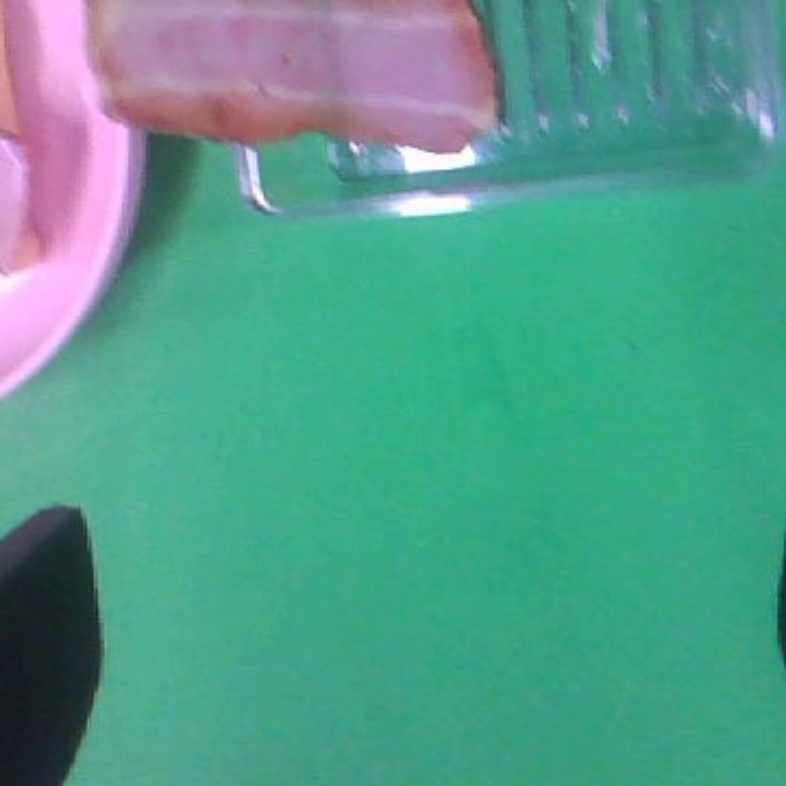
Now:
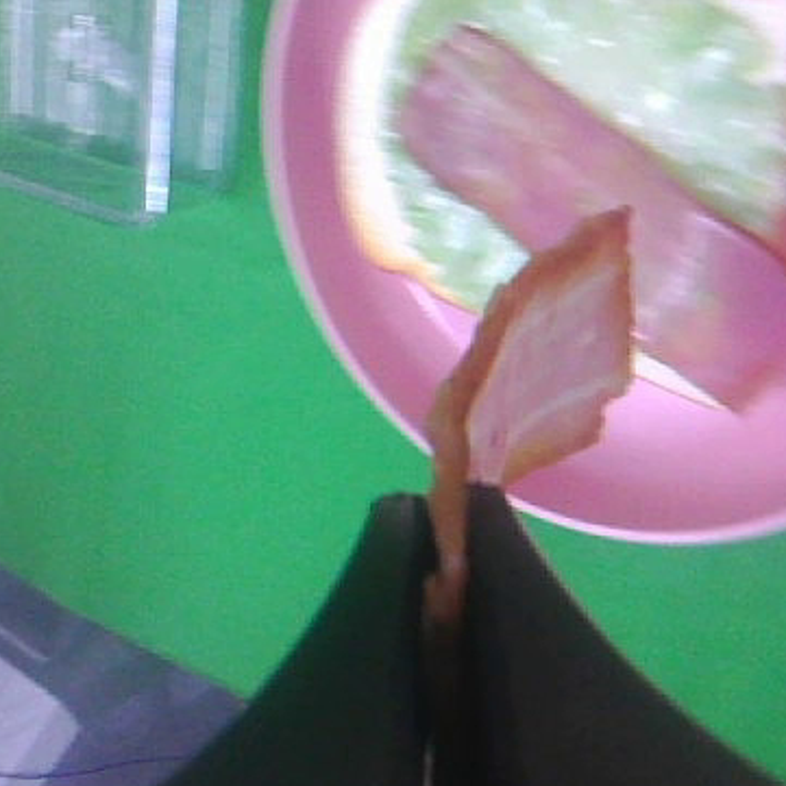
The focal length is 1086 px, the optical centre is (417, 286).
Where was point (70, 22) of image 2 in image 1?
out of view
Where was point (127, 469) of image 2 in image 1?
out of view
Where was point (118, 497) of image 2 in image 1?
out of view
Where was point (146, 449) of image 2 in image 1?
out of view
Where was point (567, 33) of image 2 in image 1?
out of view
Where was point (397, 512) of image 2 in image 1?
on the gripper
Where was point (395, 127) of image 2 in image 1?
out of view
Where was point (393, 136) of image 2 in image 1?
out of view
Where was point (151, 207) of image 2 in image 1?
out of view
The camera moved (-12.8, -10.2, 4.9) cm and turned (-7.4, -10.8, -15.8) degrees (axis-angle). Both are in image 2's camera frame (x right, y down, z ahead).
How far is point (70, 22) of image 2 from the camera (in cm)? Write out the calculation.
Match in image 1: out of view, so can't triangulate
Estimated depth ≈ 41.3 cm
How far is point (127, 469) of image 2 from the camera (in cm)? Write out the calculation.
Match in image 1: out of view, so can't triangulate
Estimated depth ≈ 44.9 cm
